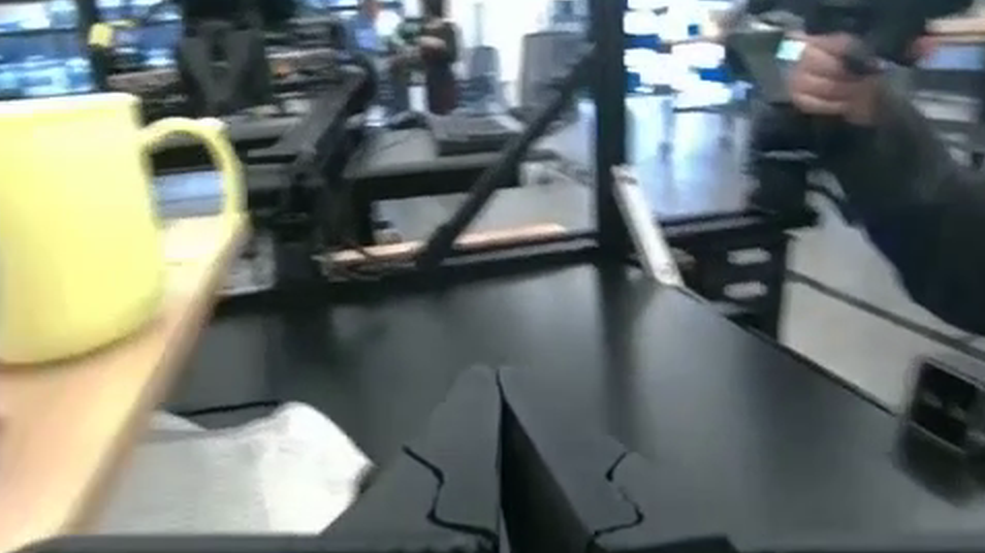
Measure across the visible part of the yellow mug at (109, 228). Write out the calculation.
Actual span ≈ 8.5 cm
Opposite edges: (84, 96), (129, 333)
Span in pixels = sqrt((129 - 84)^2 + (333 - 96)^2) = 241 px
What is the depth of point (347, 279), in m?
0.739
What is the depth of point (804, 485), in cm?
35.4
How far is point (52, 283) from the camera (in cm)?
22.3
